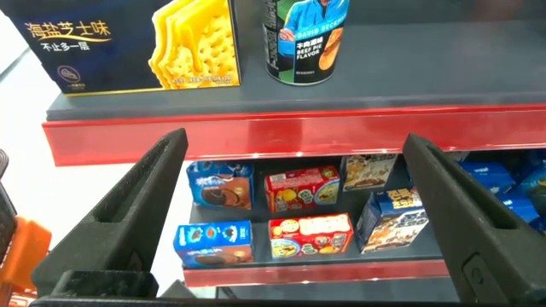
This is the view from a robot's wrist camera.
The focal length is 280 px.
Of the cracker box at column 310, row 235 and the red shelf lip at column 305, row 133, the camera is closer to the red shelf lip.
As the crow flies, the cracker box at column 310, row 235 to the red shelf lip at column 305, row 133 is 28.7 centimeters.
The span of the cracker box at column 310, row 235 along its longest direction is 14.1 centimeters.
